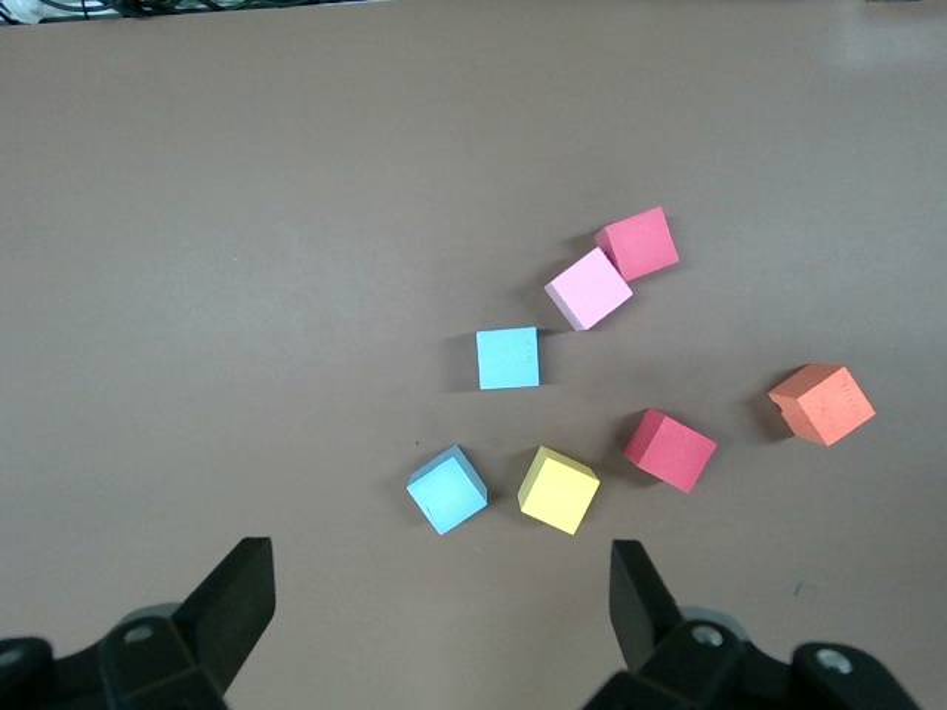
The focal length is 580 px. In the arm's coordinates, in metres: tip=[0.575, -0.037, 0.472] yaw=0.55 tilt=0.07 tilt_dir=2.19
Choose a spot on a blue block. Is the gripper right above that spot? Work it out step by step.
Blue block: at (449, 491)
Spot straight below the gripper: (472, 411)
Offset right in the image ≈ -0.025 m
Offset up in the image ≈ -0.076 m
Image right, in the arm's axes = (cos(yaw), sin(yaw)) = (cos(0.55), sin(0.55)) = (0.853, 0.523)
Image up, in the arm's axes = (-sin(yaw), cos(yaw)) = (-0.523, 0.853)
Move = offset right * image right + offset up * image up = -0.025 * (0.853, 0.523) + (-0.076) * (-0.523, 0.853) = (0.018, -0.078) m
New position = tip + move = (0.575, -0.037) + (0.018, -0.078) = (0.593, -0.115) m
Distance to move = sqrt(0.018^2 + (-0.078)^2) = 0.080 m
Lined up (within 0.02 m)? 0.080 >= 0.02, so no
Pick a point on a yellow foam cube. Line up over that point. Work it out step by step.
Yellow foam cube: at (557, 491)
Spot straight below the gripper: (472, 411)
Offset right in the image ≈ 0.086 m
Offset up in the image ≈ -0.078 m
Image right, in the arm's axes = (cos(yaw), sin(yaw)) = (cos(0.55), sin(0.55)) = (0.853, 0.523)
Image up, in the arm's axes = (-sin(yaw), cos(yaw)) = (-0.523, 0.853)
Move = offset right * image right + offset up * image up = 0.086 * (0.853, 0.523) + (-0.078) * (-0.523, 0.853) = (0.114, -0.022) m
New position = tip + move = (0.575, -0.037) + (0.114, -0.022) = (0.689, -0.059) m
Distance to move = sqrt(0.114^2 + (-0.022)^2) = 0.116 m
Lined up before moving (within 0.02 m)? 0.116 >= 0.02, so no
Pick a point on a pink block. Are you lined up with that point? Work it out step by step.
Pink block: at (589, 289)
Spot straight below the gripper: (472, 411)
Offset right in the image ≈ 0.121 m
Offset up in the image ≈ 0.126 m
Image right, in the arm's axes = (cos(yaw), sin(yaw)) = (cos(0.55), sin(0.55)) = (0.853, 0.523)
Image up, in the arm's axes = (-sin(yaw), cos(yaw)) = (-0.523, 0.853)
Move = offset right * image right + offset up * image up = 0.121 * (0.853, 0.523) + 0.126 * (-0.523, 0.853) = (0.037, 0.171) m
New position = tip + move = (0.575, -0.037) + (0.037, 0.171) = (0.612, 0.134) m
Distance to move = sqrt(0.037^2 + 0.171^2) = 0.175 m
Lined up (within 0.02 m)? 0.175 >= 0.02, so no
